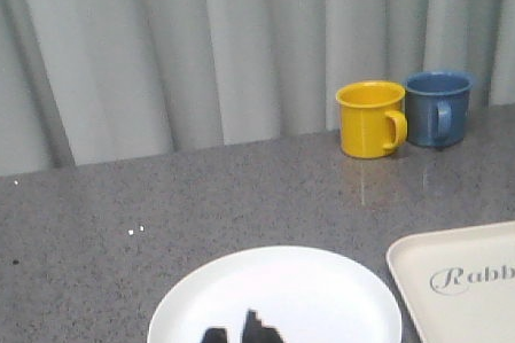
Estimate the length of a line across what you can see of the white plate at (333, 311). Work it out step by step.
Real size: about 18.4 cm
Opposite edges: (157, 308), (400, 337)
Size in pixels = sqrt((400 - 157)^2 + (337 - 308)^2) = 245 px
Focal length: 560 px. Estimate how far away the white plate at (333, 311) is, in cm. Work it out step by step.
Depth = focal length * real size / size in pixels = 560 * 18.4 / 245 = 42.1 cm
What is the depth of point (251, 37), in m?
0.652
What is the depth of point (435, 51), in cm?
67.6
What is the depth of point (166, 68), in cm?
67.7
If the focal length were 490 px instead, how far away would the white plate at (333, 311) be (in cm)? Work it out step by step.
Depth = focal length * real size / size in pixels = 490 * 18.4 / 245 = 36.8 cm
